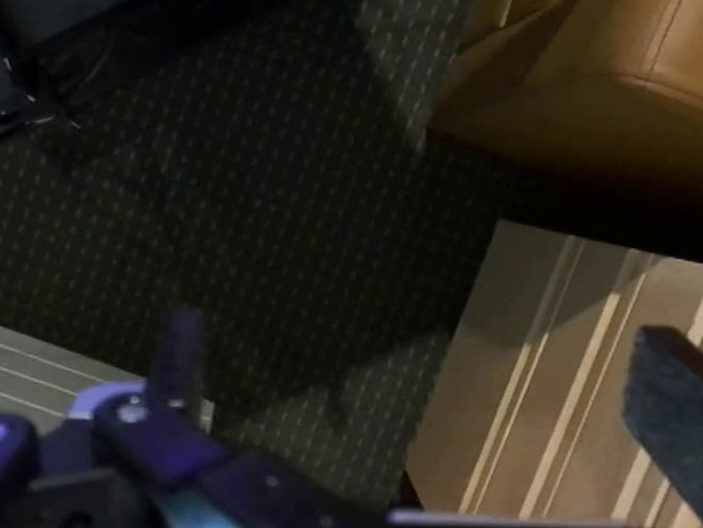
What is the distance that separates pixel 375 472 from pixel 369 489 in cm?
3.0

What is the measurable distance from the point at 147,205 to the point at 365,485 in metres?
0.568

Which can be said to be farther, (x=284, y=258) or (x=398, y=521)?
(x=284, y=258)

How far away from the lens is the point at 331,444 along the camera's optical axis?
127.5 cm

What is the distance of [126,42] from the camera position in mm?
1118

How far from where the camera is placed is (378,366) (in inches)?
49.78

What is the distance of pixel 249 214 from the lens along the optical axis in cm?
120.9

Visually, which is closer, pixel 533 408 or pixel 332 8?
pixel 533 408

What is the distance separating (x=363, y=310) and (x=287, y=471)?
1.158 metres

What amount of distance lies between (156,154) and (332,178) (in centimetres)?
27.3

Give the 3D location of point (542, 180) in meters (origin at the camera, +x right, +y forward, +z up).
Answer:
(0.288, 1.225, 0.127)

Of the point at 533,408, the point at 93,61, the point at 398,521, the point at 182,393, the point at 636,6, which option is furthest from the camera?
the point at 93,61

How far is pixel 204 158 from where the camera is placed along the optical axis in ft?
3.902

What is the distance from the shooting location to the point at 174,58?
45.40 inches

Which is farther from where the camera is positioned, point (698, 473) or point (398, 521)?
point (698, 473)

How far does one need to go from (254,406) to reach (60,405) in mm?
449

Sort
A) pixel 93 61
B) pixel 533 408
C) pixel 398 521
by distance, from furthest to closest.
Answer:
pixel 93 61
pixel 533 408
pixel 398 521

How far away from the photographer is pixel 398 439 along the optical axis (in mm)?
1277

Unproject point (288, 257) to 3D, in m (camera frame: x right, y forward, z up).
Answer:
(-0.100, 1.226, 0.011)

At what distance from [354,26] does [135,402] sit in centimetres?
112.4

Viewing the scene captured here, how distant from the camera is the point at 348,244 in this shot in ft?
4.047

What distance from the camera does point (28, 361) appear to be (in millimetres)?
939

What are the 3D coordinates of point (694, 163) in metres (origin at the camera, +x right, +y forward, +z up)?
(0.283, 0.680, 0.084)
